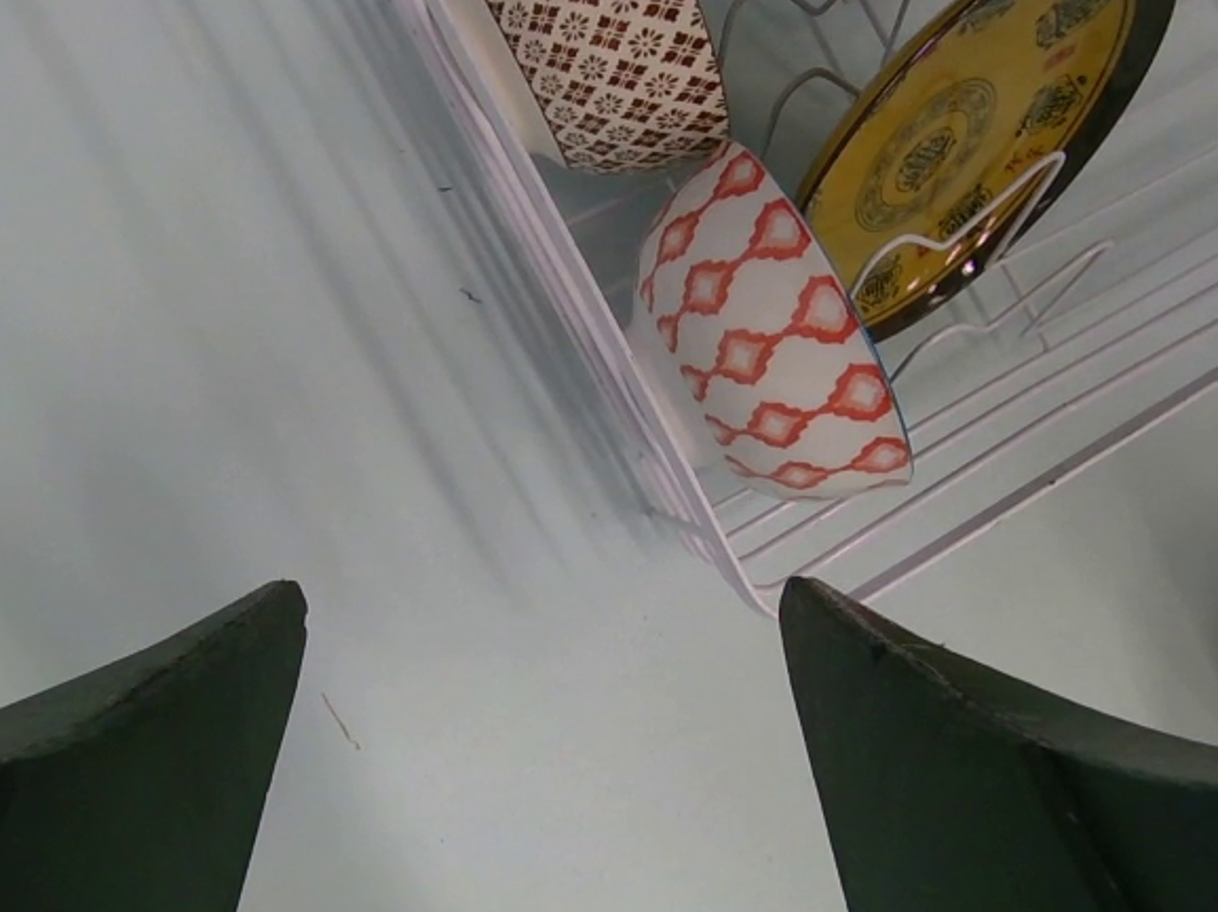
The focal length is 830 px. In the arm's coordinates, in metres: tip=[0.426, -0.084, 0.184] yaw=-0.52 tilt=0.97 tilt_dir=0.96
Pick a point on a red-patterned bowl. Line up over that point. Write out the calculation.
Red-patterned bowl: pixel (750, 338)
Going straight down, the gripper lands at: (488, 583)
Offset right in the picture ≈ 0.062 m
Offset up in the picture ≈ 0.065 m
Picture right, in the arm's axes = (cos(yaw), sin(yaw)) = (cos(-0.52), sin(-0.52)) = (0.868, -0.497)
Picture up, in the arm's axes = (-sin(yaw), cos(yaw)) = (0.497, 0.868)
Move = offset right · picture right + offset up · picture up = 0.062 · (0.868, -0.497) + 0.065 · (0.497, 0.868) = (0.086, 0.026) m
Target = tip + move = (0.426, -0.084) + (0.086, 0.026) = (0.512, -0.058) m
Distance to move = √(0.086² + 0.026²) = 0.090 m
Already lined up (within 0.02 m)? 0.090 ≥ 0.02, so no
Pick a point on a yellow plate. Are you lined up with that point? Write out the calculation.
Yellow plate: pixel (1018, 74)
Going straight down, the gripper lands at: (488, 583)
Offset right in the picture ≈ 0.166 m
Offset up in the picture ≈ 0.164 m
Picture right, in the arm's axes = (cos(yaw), sin(yaw)) = (cos(-0.52), sin(-0.52)) = (0.868, -0.497)
Picture up, in the arm's axes = (-sin(yaw), cos(yaw)) = (0.497, 0.868)
Move = offset right · picture right + offset up · picture up = 0.166 · (0.868, -0.497) + 0.164 · (0.497, 0.868) = (0.226, 0.060) m
Target = tip + move = (0.426, -0.084) + (0.226, 0.060) = (0.652, -0.024) m
Distance to move = √(0.226² + 0.060²) = 0.234 m
Lined up (within 0.02 m)? 0.234 ≥ 0.02, so no
